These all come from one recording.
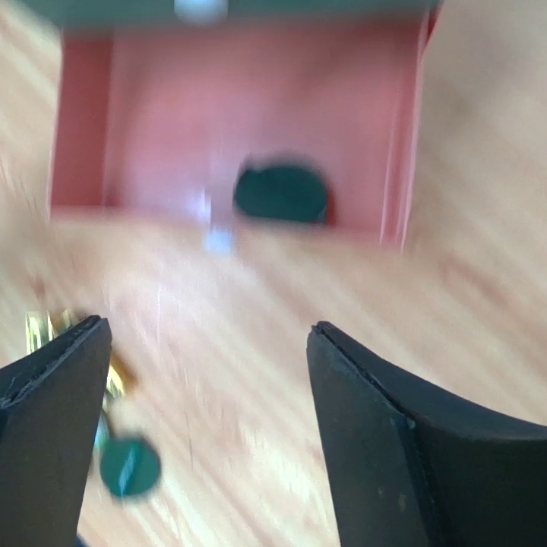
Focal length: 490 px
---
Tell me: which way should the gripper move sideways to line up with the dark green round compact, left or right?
left
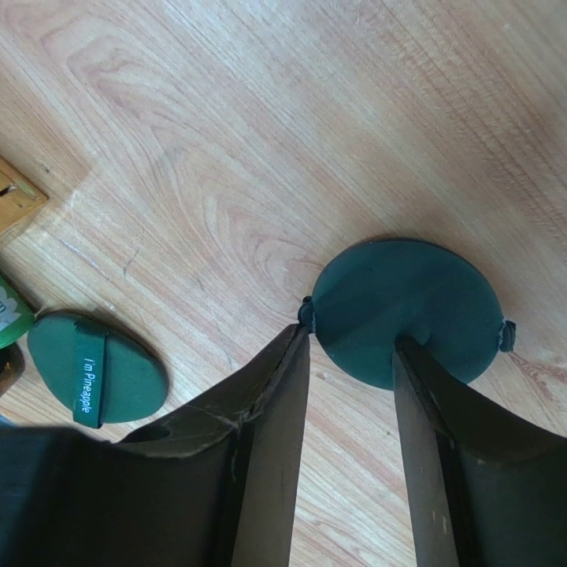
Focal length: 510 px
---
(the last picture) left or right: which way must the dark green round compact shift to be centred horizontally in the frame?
left
